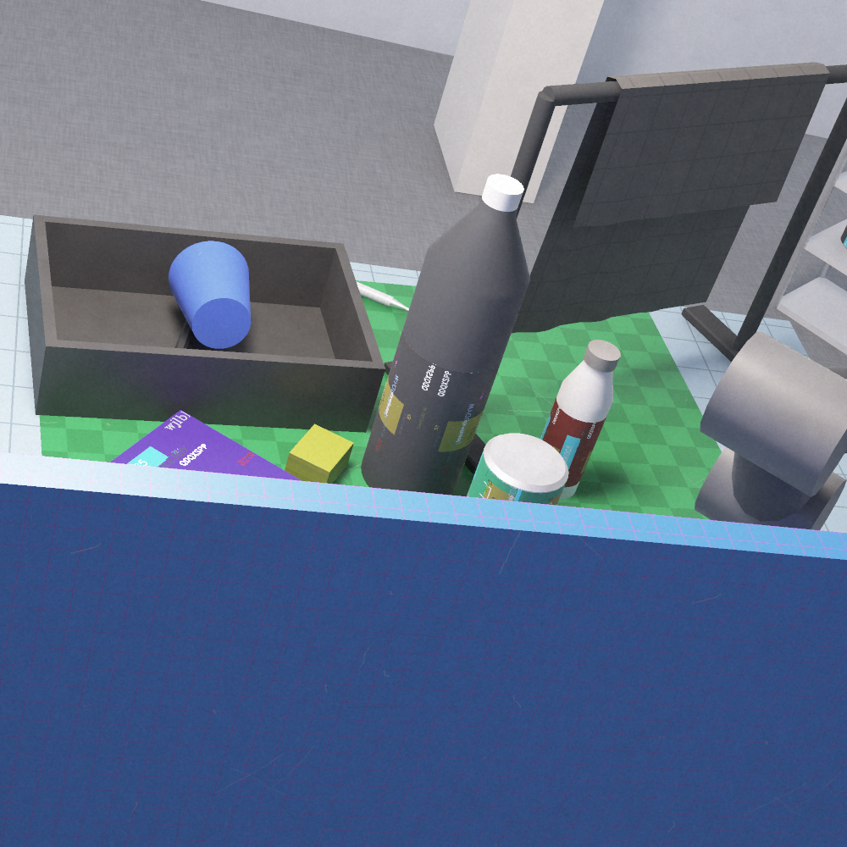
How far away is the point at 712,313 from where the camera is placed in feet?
6.04

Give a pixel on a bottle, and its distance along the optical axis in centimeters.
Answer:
(582, 410), 146.6 centimeters

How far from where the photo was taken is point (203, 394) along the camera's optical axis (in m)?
1.46

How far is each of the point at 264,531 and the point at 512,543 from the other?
0.380ft

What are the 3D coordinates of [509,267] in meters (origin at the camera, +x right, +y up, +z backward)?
(0.069, 0.125, -1.330)

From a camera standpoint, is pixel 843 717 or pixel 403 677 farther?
pixel 843 717

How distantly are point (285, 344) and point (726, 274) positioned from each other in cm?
197.3

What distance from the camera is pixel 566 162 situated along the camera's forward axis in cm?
361.7

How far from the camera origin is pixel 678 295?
1.69 meters

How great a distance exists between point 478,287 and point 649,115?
24.9 centimetres

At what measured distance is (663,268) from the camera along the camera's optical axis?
164.7cm

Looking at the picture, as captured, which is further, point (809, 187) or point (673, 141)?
point (809, 187)

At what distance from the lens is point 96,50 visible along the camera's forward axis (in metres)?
3.46

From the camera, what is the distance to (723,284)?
132.96 inches

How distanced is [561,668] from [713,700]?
0.09 metres

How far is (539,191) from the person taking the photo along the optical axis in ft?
11.42

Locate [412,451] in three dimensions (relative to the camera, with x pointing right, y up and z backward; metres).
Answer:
(-0.010, -0.024, -1.426)

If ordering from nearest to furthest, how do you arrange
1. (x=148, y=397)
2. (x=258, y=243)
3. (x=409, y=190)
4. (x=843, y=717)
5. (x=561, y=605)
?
(x=561, y=605)
(x=843, y=717)
(x=148, y=397)
(x=258, y=243)
(x=409, y=190)
